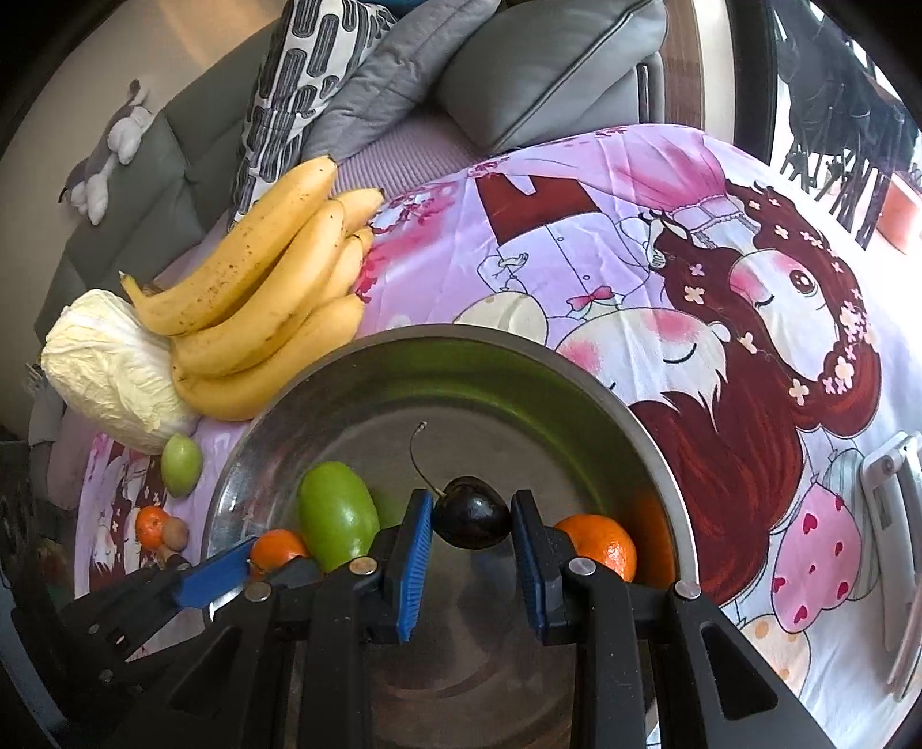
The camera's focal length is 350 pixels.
**For a two-finger grasp, how wide is the dark cherry?**
2.7 cm, roughly.

**Camera-to-dark cherry range?**
About 11.1 cm.

